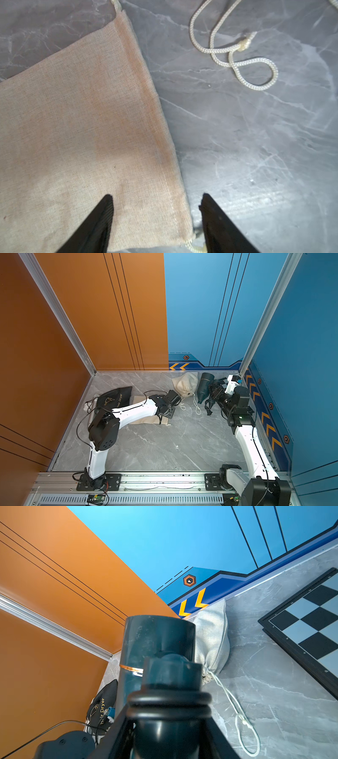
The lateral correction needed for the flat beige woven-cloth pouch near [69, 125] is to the left.
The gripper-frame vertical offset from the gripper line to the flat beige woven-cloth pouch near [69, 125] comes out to 0.005 m up.
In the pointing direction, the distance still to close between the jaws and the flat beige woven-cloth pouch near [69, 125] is 0.085 m.
